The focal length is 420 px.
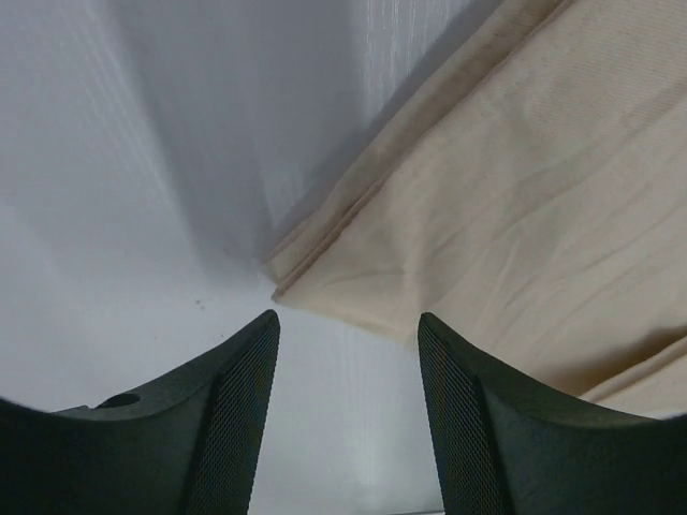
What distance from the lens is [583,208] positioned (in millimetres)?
143

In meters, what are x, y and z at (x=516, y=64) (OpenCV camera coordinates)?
(0.043, -0.050, 0.107)

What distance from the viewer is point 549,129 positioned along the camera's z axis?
12.0cm

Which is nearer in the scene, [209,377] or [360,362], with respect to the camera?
[209,377]

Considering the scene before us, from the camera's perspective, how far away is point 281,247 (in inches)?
5.80

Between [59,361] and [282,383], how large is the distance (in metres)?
0.102

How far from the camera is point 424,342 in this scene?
13.1 cm

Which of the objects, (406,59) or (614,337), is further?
(614,337)

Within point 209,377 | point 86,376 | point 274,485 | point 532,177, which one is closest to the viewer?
point 209,377

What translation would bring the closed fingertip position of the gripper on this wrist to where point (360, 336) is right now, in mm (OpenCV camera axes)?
(5, 14, 39)

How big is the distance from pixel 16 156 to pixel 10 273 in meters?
0.054

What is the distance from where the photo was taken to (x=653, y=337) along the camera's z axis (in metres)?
0.204

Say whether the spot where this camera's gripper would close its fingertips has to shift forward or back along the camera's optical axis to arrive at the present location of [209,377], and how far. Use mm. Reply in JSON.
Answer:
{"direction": "back", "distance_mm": 64}

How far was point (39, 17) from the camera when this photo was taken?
93 millimetres

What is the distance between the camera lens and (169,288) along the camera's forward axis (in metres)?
0.158

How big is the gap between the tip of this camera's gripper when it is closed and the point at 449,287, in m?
0.046

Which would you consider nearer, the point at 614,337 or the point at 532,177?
the point at 532,177

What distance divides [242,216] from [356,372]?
0.359 feet

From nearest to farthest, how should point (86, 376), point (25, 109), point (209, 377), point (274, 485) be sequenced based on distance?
point (209, 377) < point (25, 109) < point (86, 376) < point (274, 485)

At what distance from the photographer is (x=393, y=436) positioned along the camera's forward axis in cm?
27.1

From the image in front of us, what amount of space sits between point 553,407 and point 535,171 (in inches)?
3.40

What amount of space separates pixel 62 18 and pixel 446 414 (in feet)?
0.421

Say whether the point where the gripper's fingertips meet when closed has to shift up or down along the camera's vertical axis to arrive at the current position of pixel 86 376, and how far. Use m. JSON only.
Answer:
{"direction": "down", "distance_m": 0.035}

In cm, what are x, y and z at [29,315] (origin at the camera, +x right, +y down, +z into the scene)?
(-12.8, 2.2, 16.5)

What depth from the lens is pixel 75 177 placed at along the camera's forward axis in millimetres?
123

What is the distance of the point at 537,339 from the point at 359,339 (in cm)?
8.6

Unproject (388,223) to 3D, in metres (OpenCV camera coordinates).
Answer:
(0.013, -0.012, 0.142)
